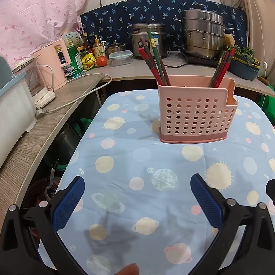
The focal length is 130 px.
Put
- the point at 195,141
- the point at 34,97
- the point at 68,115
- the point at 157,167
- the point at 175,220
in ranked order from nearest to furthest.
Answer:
the point at 175,220
the point at 157,167
the point at 195,141
the point at 68,115
the point at 34,97

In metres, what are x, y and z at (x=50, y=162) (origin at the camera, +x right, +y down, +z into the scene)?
(-0.405, 0.116, 0.497)

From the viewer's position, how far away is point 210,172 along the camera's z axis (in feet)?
0.777

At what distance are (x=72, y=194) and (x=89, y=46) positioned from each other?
1092 millimetres

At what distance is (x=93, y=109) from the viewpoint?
2.245ft

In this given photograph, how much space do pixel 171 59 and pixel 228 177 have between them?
2.599ft

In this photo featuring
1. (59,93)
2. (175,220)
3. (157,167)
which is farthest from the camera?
(59,93)

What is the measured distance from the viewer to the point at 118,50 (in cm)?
82.9

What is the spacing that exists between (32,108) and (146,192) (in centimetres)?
40.6

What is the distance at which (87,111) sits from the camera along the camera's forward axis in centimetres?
68.8

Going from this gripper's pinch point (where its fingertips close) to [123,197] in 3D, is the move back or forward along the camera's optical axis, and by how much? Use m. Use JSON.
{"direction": "forward", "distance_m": 0.101}

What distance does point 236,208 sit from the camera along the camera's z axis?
0.166ft

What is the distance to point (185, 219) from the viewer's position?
185 mm

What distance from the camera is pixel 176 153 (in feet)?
0.937

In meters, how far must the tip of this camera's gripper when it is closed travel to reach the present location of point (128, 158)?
0.166

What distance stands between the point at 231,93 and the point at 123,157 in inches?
12.03

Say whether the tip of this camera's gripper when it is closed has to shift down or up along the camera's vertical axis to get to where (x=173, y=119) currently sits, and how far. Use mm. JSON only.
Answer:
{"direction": "up", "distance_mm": 71}

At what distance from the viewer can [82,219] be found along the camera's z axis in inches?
7.98

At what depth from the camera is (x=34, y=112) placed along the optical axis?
324mm

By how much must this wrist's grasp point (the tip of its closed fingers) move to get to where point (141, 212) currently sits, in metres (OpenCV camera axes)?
(0.009, 0.101, 0.077)

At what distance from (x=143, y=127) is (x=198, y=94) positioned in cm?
18.8

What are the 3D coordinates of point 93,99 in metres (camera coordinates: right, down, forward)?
(-0.230, -0.199, 0.639)

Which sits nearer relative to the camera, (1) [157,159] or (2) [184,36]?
(1) [157,159]

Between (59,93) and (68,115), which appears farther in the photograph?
(59,93)

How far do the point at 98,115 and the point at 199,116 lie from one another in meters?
0.327

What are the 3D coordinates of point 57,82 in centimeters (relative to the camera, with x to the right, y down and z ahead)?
(-39.4, -27.3, 51.1)
